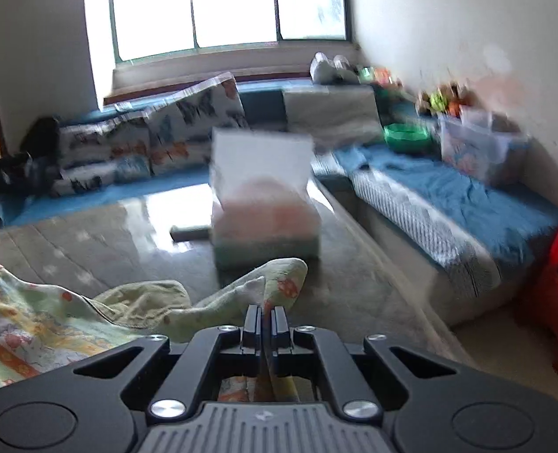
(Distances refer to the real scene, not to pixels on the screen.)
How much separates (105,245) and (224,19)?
2.62m

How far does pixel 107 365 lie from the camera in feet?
0.23

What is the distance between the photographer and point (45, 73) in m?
1.54

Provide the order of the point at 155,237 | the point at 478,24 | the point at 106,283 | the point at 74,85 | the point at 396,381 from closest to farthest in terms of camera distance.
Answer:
the point at 396,381
the point at 106,283
the point at 155,237
the point at 478,24
the point at 74,85

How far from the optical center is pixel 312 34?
8.376 ft

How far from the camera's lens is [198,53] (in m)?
2.32

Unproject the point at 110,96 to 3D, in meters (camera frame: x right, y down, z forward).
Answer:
(-1.157, -0.917, 1.939)

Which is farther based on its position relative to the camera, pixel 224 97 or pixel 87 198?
pixel 224 97

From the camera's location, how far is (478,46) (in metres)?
1.33

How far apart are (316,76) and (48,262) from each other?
6.643ft

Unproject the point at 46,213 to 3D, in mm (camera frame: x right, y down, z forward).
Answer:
(-1125, -71, 1309)

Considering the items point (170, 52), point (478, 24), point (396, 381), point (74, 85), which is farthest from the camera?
point (170, 52)

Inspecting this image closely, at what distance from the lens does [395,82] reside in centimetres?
205.1

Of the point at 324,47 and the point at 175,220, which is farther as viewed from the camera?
the point at 324,47

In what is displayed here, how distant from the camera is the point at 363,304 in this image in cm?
30.1

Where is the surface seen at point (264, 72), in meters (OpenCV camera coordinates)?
(-0.093, -1.119, 2.206)

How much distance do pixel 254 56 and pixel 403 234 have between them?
1.99 meters

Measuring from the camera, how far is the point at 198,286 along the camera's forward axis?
1.109 feet

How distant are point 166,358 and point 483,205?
1.32 metres

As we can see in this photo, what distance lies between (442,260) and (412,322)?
0.76 meters

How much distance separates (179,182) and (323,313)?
1.37m

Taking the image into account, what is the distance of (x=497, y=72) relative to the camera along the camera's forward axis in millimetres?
1262

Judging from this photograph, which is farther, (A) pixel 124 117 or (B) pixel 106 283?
(A) pixel 124 117
